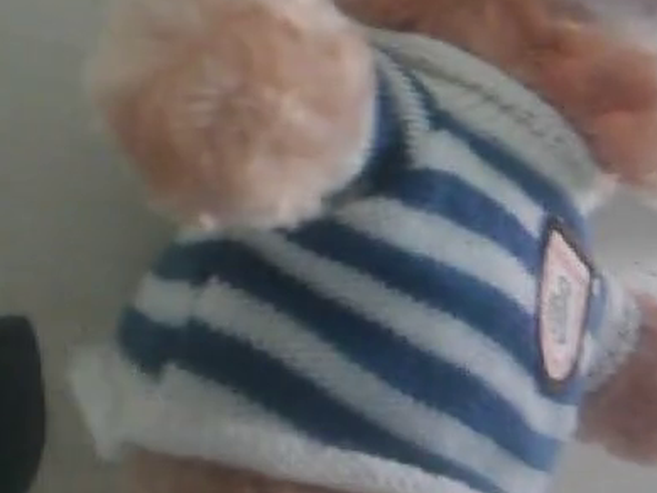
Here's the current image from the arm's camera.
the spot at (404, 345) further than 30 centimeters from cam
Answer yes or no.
no
